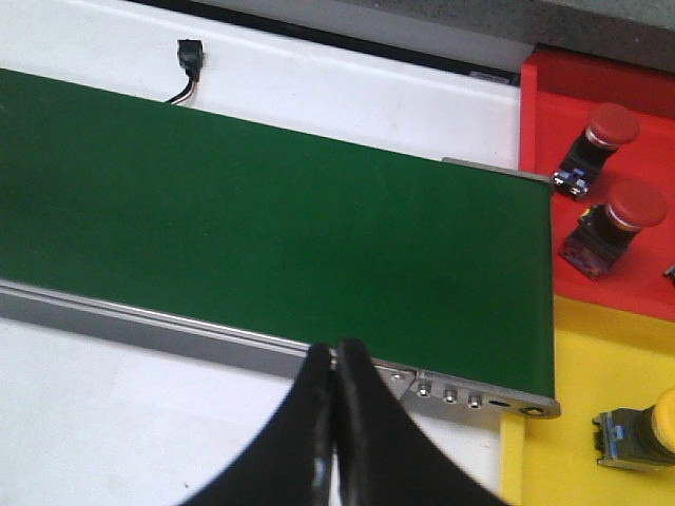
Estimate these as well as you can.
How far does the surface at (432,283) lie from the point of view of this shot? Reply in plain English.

From where the picture was taken, the surface at (432,283) is about 12.3 inches away.

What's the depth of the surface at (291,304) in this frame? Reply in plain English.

The z-distance from the camera to the surface at (291,304) is 11.7 inches.

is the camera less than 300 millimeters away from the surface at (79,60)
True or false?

False

